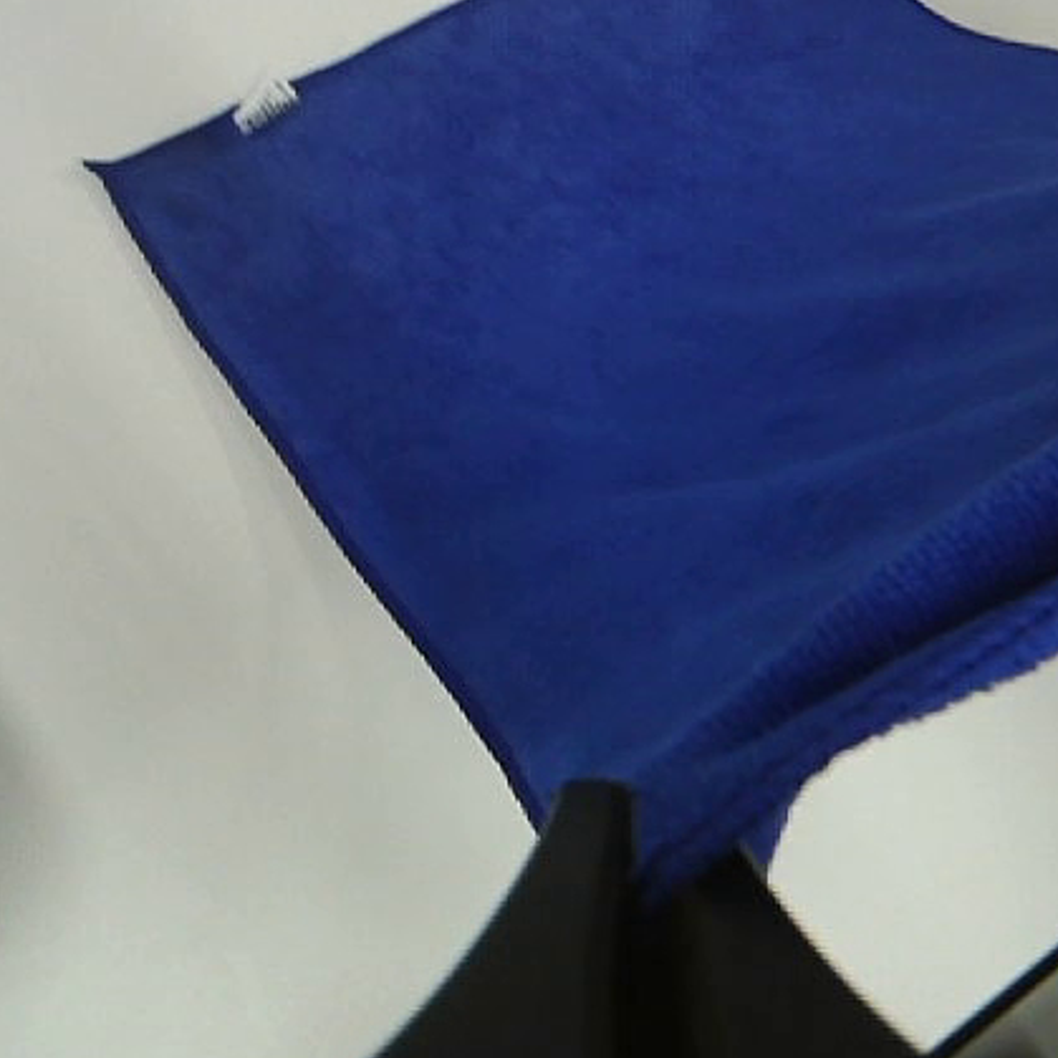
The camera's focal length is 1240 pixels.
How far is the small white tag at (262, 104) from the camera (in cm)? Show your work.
Actual size: about 2.7 cm
Edges: (235, 123), (291, 85)
Size in the image = sqrt((291 - 235)^2 + (123 - 85)^2) = 68 px
Distance = focal length * actual size / size in the image = 1240 * 2.7 / 68 = 49.2 cm
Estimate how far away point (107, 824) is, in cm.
42.2
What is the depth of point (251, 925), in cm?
42.2
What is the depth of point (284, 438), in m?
0.459
